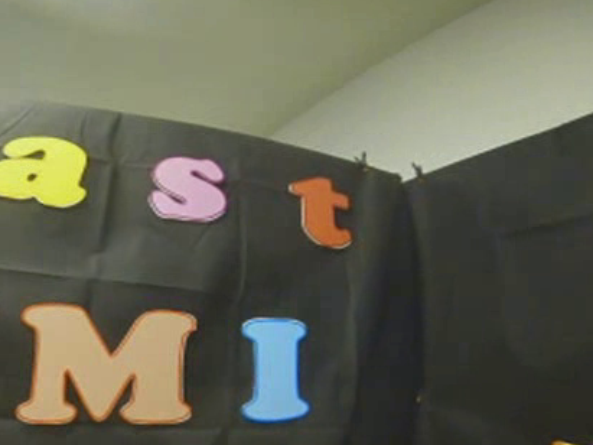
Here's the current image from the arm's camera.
Which has the larger distance to the camera, pixel (56, 341) or pixel (443, 217)?
Answer:
I think pixel (443, 217).
Tell me the distance from the viewpoint to pixel (25, 120).
Answer:
I'd estimate 33.9in.
Give me the range from the camera to pixel (466, 363).
Answer:
Roughly 36.6in from the viewpoint.
Tell me whether pixel (2, 312) is closer to the camera than pixel (267, 341). Reply YES or NO.
Answer:
YES
Estimate how far from the lens pixel (228, 346) is.
Answer:
It's roughly 34.2in from the lens.
